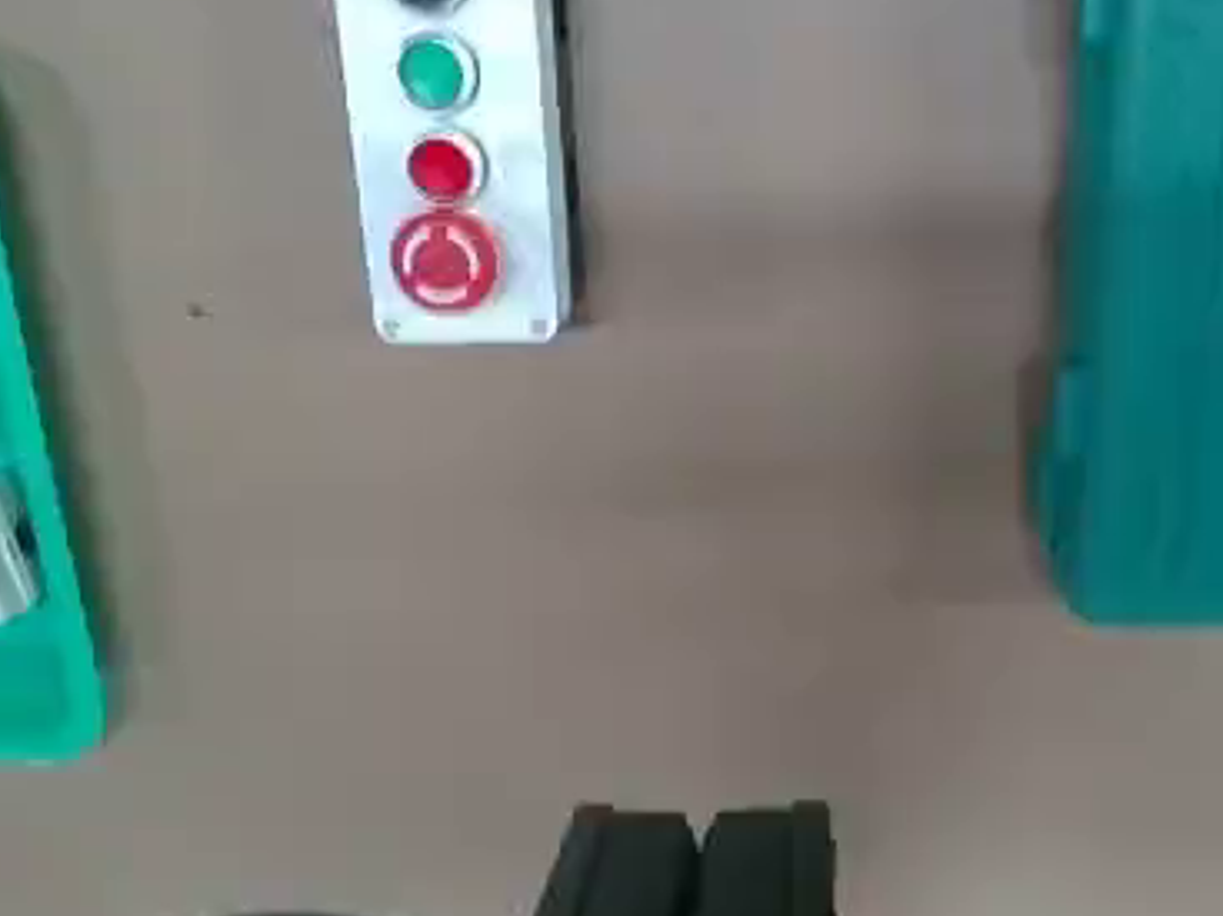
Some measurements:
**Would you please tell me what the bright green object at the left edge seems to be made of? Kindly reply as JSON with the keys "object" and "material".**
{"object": "bright green object at the left edge", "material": "plastic"}

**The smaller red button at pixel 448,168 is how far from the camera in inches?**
From the lens, the smaller red button at pixel 448,168 is about 18.2 inches away.

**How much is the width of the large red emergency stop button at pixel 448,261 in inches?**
The real-world width of the large red emergency stop button at pixel 448,261 is close to 1.5 inches.

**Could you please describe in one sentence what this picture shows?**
A gripper's dark jaws point over a brownish-grey surface holding a pale control box with green and red buttons, with a bright green tray-like object partly in view on the left and a teal case-like object on the right.

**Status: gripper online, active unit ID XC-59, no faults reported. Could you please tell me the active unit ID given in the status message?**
XC-59

